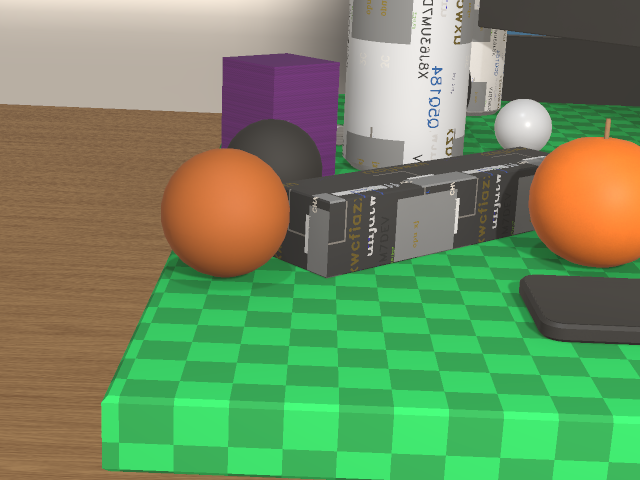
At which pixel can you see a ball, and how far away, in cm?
[523, 125], 81.1 cm

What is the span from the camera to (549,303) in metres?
0.483

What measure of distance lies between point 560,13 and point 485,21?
0.077 meters

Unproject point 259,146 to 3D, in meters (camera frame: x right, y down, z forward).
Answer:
(-0.033, -0.051, 0.600)

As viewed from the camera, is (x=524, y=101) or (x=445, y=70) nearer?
(x=445, y=70)

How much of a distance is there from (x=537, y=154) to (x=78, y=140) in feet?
12.681

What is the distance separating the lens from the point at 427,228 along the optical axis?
1.865ft

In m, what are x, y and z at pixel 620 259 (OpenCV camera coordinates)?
(0.150, 0.010, 0.547)

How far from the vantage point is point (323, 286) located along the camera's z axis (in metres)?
0.519

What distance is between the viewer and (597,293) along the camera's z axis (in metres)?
0.500

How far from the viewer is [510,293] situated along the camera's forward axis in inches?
20.48

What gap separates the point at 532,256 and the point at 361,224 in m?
0.103

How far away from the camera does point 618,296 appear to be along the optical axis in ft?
1.629

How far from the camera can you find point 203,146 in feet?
14.214

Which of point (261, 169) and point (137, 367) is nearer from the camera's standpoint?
point (137, 367)

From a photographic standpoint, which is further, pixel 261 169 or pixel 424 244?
pixel 424 244

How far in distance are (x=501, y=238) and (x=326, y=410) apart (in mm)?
249

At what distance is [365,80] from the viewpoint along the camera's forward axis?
737 mm
